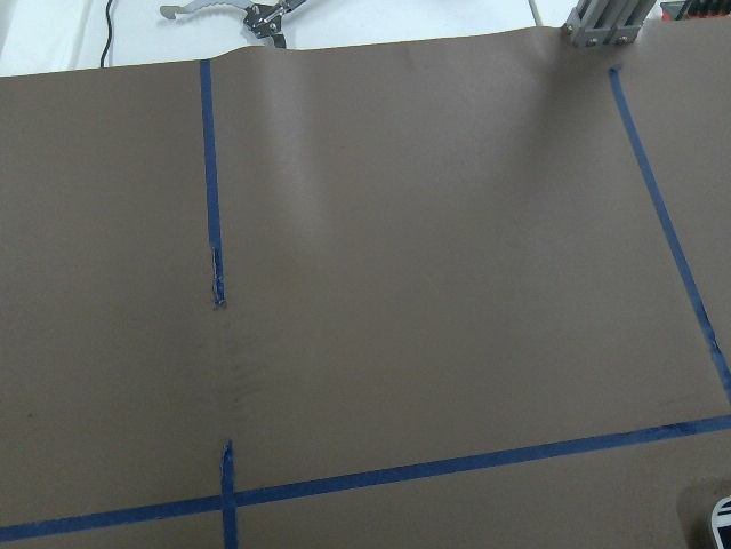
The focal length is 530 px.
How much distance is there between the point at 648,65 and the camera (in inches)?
21.17

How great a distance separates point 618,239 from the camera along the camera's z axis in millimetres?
470

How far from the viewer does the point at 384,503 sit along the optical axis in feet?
1.27

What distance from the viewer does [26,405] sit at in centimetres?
40.4

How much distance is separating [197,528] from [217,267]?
0.658ft

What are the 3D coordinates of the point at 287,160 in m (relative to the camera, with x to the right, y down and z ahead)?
(-0.072, -0.107, 0.486)

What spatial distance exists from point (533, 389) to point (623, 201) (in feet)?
0.64

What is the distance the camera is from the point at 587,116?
20.23 inches

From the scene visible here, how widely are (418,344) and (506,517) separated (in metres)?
0.14

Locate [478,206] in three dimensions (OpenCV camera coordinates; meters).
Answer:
(0.100, -0.064, 0.476)

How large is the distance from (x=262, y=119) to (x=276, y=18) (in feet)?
0.75

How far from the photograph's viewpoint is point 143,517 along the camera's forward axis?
1.245ft

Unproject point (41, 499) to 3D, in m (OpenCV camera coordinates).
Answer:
(-0.234, 0.160, 0.381)

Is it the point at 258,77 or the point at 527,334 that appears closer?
the point at 527,334

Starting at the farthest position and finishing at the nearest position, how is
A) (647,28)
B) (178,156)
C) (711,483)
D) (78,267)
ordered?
(647,28) > (178,156) > (78,267) > (711,483)

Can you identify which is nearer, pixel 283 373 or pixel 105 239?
pixel 283 373

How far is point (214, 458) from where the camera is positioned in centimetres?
39.6

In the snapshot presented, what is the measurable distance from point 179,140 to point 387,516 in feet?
1.21

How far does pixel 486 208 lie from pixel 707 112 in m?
0.25

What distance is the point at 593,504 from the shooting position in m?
0.39

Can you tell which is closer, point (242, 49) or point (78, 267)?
point (78, 267)

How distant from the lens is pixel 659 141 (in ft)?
1.66

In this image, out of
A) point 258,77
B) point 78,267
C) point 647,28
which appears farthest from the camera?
point 647,28
